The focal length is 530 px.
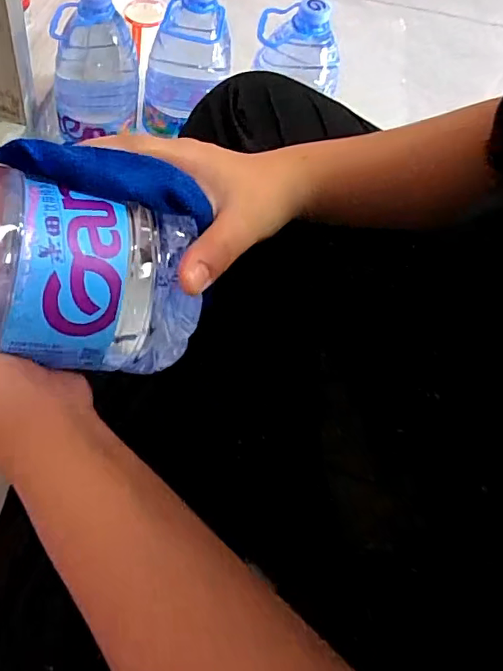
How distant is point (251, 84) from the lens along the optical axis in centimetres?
44.6

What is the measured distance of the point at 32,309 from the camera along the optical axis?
241 mm

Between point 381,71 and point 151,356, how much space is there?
0.73 metres

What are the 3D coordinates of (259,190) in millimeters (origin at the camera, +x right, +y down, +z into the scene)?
(4, -84, 304)

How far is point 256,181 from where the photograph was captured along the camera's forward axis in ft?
1.00

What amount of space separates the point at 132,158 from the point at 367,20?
77.1cm

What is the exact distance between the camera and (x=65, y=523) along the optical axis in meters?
0.26

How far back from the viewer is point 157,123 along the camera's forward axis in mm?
594

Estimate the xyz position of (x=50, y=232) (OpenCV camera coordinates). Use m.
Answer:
(-0.095, -0.047, 0.236)

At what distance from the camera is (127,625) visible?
25.0cm

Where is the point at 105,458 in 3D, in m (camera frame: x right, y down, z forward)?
(-0.070, 0.051, 0.263)

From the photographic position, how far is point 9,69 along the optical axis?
476 mm

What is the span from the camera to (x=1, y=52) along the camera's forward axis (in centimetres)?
45.5

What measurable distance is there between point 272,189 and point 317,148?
0.06 m

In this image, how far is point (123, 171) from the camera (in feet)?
0.85
